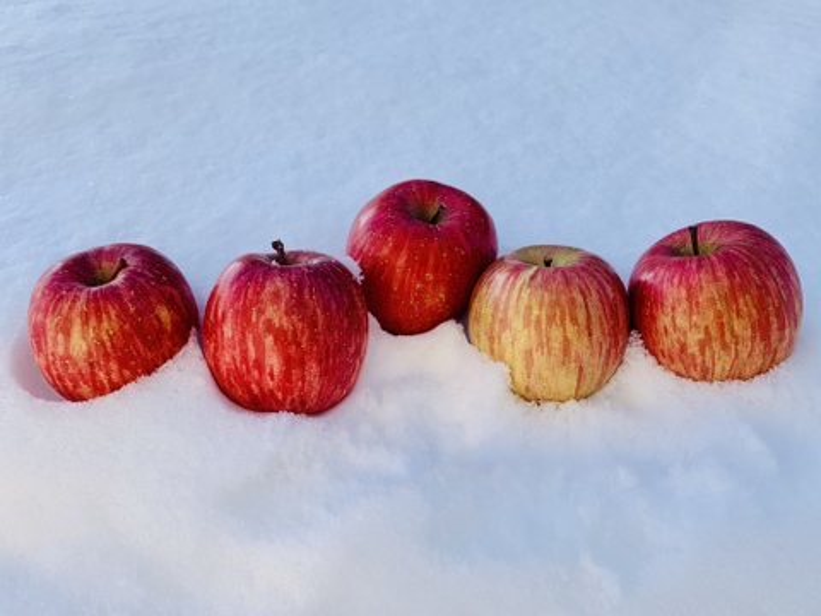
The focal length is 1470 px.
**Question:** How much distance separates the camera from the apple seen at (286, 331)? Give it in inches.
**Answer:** Roughly 27.4 in.

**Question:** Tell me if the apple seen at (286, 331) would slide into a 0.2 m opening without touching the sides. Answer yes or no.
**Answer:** Yes.

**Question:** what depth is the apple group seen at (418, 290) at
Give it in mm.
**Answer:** Roughly 747 mm.

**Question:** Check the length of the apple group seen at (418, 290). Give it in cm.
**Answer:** Roughly 38.0 cm.

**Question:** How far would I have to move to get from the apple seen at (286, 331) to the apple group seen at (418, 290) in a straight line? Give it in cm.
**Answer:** Roughly 8.3 cm.

